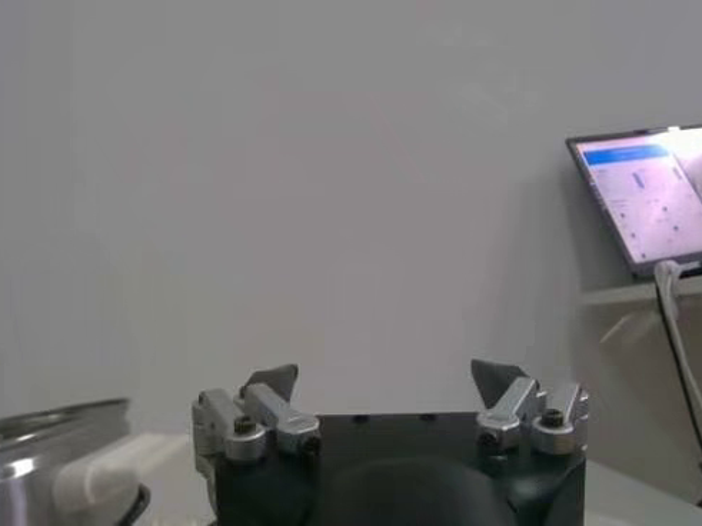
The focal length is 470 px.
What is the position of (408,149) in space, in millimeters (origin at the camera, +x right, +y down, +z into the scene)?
(88, -173, 717)

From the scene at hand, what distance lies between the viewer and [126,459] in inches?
10.80

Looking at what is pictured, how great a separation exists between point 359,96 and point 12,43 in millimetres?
488

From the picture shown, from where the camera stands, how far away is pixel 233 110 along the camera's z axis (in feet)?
2.288

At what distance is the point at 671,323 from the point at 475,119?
16.03 inches

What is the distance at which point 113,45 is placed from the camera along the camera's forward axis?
68.9 cm

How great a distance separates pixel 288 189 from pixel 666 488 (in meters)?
0.691

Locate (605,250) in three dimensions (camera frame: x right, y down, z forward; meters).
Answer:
(0.405, -0.020, 0.727)

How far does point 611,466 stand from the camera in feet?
2.176

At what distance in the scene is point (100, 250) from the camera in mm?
659

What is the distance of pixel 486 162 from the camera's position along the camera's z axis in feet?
2.387

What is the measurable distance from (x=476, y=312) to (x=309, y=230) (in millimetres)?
277

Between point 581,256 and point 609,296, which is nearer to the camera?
point 609,296

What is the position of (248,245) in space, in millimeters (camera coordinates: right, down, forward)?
(-146, -25, 681)

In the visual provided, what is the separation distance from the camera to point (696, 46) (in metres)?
0.790

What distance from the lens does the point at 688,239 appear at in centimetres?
64.7

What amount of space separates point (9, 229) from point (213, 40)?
1.263 feet

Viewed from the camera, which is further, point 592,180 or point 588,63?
point 588,63

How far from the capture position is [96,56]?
2.248ft

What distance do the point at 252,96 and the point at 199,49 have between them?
10.2 centimetres

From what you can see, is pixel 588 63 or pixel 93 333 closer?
pixel 93 333
